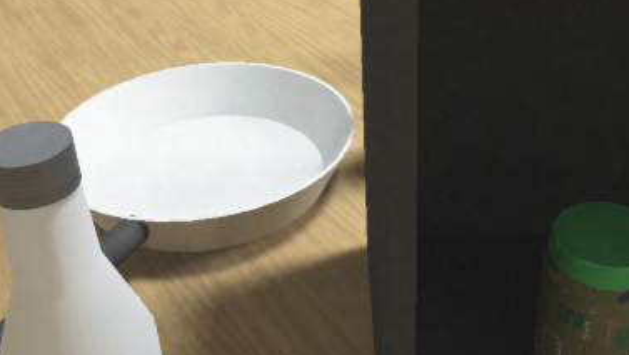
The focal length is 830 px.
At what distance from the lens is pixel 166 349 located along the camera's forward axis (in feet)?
1.727

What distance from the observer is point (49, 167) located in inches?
10.96

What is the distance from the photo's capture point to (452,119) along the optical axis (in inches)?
21.09

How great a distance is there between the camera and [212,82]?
2.481 feet

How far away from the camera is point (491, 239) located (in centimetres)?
58.2

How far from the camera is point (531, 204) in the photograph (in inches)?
22.57

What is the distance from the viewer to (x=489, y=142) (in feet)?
1.789

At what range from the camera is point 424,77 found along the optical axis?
0.519 meters

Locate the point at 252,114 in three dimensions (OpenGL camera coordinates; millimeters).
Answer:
(-56, 58, -753)

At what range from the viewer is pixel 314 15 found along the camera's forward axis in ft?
3.128

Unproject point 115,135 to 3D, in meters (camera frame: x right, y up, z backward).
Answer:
(-0.170, 0.037, -0.720)

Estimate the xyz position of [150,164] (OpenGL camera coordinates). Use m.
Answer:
(-0.135, 0.012, -0.697)
